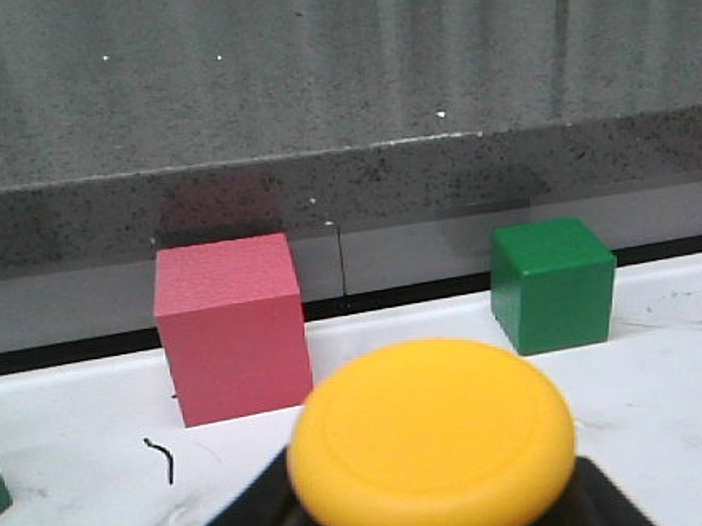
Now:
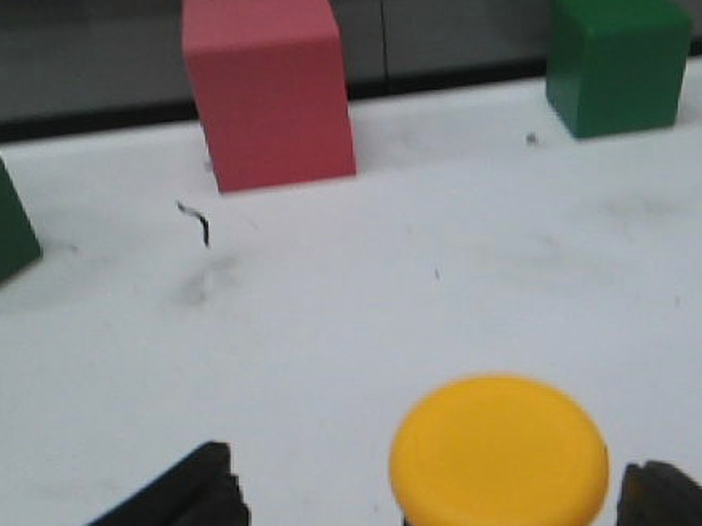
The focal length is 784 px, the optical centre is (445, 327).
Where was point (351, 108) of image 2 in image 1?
[310, 333]
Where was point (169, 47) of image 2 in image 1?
[141, 286]
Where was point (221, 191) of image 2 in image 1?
[187, 425]
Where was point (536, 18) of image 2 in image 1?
[478, 242]
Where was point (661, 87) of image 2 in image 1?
[592, 309]
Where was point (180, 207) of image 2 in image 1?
[146, 442]
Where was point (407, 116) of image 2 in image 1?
[364, 335]
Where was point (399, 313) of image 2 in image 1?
out of view
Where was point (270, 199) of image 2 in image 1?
[233, 431]
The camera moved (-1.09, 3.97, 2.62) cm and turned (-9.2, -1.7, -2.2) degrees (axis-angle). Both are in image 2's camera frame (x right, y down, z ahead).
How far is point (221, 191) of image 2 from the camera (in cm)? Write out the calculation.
In image 1: (187, 425)
Lens distortion: small
With the camera's turn undone = (187, 425) rotated by (9.2, 1.7, 2.2) degrees = (213, 289)
Parallax in y = 289 - 191 = 98 px
Pixels from centre = 289 - 327 = -38 px
Depth = (focal length · move down - pixels from centre · move ahead) / parallax = (784 · 3.97 - (-38) · 2.62) / 98 = (3112.48 - (-99.56)) / 98 = 3212.04 / 98 = 32.8 cm
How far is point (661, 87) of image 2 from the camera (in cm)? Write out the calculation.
In image 1: (592, 309)
Lens distortion: small
With the camera's turn undone = (592, 309) rotated by (9.2, 1.7, 2.2) degrees = (622, 187)
Parallax in y = 187 - 87 = 100 px
Pixels from centre = 187 - 327 = -140 px
Depth = (focal length · move down - pixels from centre · move ahead) / parallax = (784 · 3.97 - (-140) · 2.62) / 100 = (3112.48 - (-366.8)) / 100 = 3479.28 / 100 = 34.8 cm
